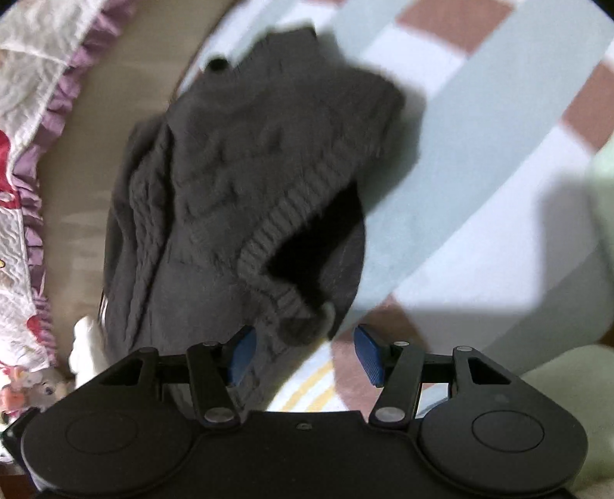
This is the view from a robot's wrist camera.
**Estimate depth: the spot at (413,34).**
Around 0.140 m.

**Under 0.04 m from the camera, the spot at (501,369)?**
No.

**Please tell me whether the spot at (162,82) or the spot at (519,167) is farther from the camera.**
The spot at (162,82).

